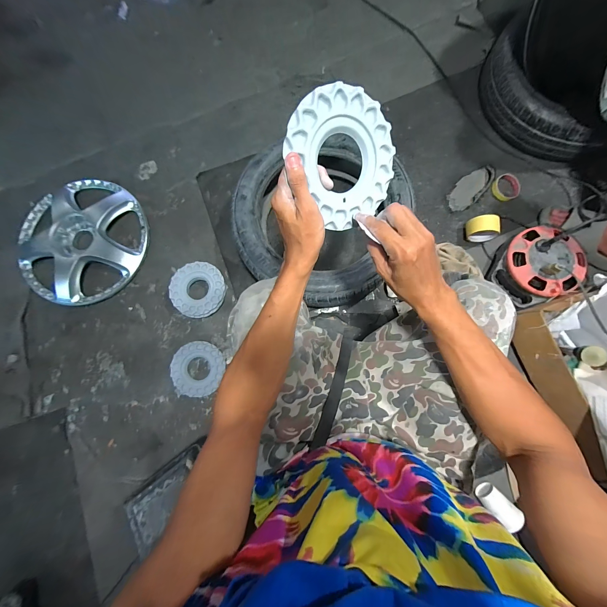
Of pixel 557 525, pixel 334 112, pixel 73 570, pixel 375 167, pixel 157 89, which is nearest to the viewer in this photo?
pixel 557 525

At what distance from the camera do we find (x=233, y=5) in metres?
1.060

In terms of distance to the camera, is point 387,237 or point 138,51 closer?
point 387,237

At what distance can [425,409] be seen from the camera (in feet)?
1.349

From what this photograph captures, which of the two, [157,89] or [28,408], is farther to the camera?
[157,89]

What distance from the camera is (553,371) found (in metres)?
0.659

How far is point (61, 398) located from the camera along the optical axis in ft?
2.758

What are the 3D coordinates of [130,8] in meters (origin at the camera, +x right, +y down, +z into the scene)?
(-0.697, -1.187, 1.040)

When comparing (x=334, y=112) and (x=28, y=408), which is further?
(x=28, y=408)

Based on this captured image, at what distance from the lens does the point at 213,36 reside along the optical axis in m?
1.030

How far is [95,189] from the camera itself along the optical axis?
0.902m

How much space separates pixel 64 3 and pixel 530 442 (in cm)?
195.2

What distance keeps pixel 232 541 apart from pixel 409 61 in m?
1.365

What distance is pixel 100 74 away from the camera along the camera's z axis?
996mm

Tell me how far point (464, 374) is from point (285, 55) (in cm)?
128.6

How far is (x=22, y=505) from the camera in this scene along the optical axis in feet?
2.677

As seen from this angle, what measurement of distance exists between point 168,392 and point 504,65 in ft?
4.738

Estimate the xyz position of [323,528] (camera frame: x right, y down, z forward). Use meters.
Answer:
(0.017, 0.195, 0.223)

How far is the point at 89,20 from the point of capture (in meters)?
1.018

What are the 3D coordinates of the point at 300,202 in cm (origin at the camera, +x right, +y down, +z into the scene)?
(-0.4, -12.2, 31.0)

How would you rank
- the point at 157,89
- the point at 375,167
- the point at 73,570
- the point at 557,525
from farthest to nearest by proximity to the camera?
the point at 157,89 > the point at 73,570 > the point at 375,167 > the point at 557,525

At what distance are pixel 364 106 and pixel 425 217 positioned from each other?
0.599 meters

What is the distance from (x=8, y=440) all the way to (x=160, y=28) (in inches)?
63.01
